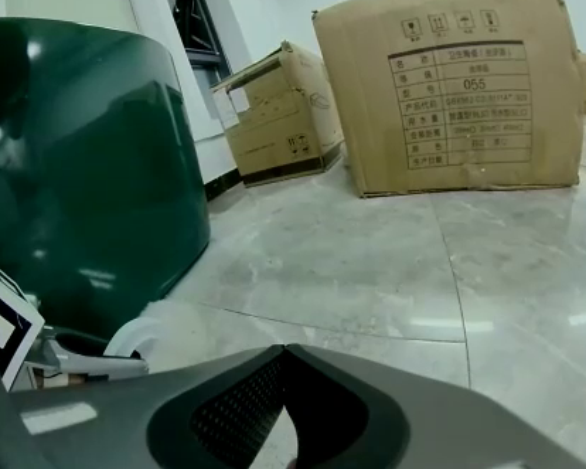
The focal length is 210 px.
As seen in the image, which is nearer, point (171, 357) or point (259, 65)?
point (171, 357)

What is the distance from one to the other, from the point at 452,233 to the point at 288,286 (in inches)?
11.25

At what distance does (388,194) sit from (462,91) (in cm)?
27.5

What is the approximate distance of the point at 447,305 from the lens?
20.9cm

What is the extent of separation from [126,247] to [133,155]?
0.557 feet

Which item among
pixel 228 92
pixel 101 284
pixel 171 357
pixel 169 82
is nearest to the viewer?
pixel 171 357

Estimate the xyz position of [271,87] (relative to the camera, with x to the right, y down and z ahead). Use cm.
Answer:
(-8.3, -58.8, 76.5)

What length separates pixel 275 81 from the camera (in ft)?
2.449

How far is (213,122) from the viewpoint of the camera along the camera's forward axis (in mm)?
1152

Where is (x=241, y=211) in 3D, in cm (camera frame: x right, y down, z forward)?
(-18.6, -8.3, 76.0)

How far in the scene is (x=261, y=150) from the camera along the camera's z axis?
37.90 inches

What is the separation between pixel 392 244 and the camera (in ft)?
1.115

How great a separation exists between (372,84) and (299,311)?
0.447 metres

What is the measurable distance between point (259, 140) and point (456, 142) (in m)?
0.785

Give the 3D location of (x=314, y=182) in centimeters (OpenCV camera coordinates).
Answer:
(8.3, -19.9, 80.4)

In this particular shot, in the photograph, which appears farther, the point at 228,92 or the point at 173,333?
the point at 228,92

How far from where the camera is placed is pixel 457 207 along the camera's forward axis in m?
0.368

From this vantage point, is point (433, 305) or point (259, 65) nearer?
point (433, 305)

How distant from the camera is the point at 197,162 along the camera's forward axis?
535 mm

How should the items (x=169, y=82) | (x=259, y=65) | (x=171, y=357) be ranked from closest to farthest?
(x=171, y=357), (x=169, y=82), (x=259, y=65)

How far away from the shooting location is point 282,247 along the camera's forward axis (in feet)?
1.439

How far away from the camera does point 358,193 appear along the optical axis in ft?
1.883

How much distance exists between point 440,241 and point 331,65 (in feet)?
1.316
